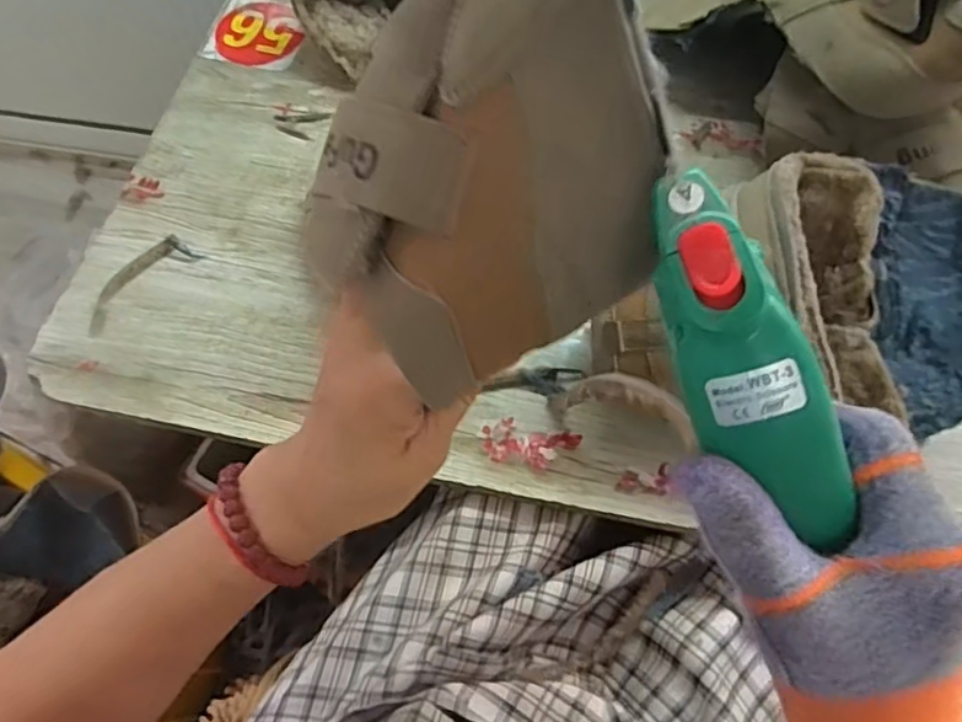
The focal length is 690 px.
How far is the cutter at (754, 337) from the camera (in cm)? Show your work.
Opposite edges: (689, 169), (818, 554)
Physical size across the line of sight ≈ 12.0 cm
Apparent size = √((818 - 689)² + (554 - 169)²) = 406 px
Distance from the camera = focal length · physical size / apparent size = 690 · 12.0 / 406 = 20.4 cm
